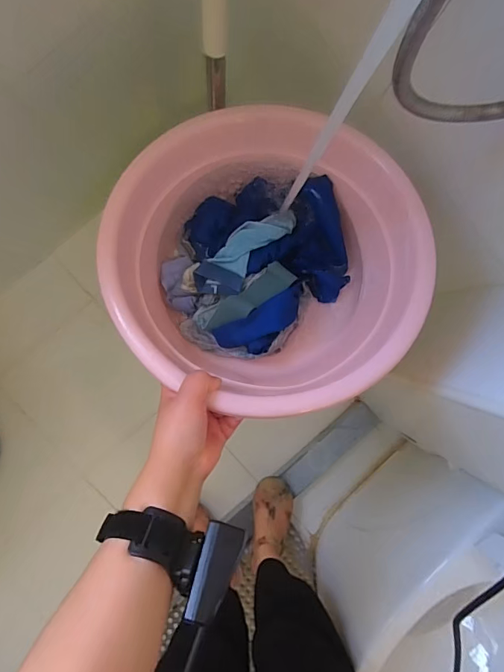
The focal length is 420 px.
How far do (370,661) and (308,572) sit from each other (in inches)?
15.66

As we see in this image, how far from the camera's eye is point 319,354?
529 mm

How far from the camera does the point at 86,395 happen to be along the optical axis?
1.177 m

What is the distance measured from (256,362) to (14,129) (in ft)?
2.073

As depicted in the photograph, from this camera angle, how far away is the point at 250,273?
1.618ft

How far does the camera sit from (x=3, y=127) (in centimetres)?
73.3

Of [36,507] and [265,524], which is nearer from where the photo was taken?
[265,524]

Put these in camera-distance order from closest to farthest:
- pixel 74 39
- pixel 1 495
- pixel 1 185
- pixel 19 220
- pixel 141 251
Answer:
pixel 141 251, pixel 74 39, pixel 1 185, pixel 19 220, pixel 1 495

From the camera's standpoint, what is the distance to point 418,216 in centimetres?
44.9

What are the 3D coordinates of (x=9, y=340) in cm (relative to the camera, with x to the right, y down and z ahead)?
(-59.3, 1.2, 101.8)

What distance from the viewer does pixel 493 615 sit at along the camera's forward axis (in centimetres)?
74.9

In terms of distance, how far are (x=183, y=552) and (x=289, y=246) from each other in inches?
13.39

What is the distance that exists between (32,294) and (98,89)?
0.488 metres

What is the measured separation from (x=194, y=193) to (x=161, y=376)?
0.239 m

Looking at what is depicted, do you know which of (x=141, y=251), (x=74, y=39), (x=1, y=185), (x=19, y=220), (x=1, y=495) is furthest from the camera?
(x=1, y=495)

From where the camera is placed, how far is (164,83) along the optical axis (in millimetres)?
816

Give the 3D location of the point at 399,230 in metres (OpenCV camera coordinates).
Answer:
(0.165, -0.117, 0.464)

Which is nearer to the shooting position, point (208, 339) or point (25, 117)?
point (208, 339)

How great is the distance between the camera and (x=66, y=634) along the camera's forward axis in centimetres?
25.4

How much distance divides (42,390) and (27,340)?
0.152m

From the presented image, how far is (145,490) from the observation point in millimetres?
328

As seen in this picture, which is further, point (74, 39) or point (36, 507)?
point (36, 507)

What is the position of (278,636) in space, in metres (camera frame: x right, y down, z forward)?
(0.042, 0.479, 0.664)
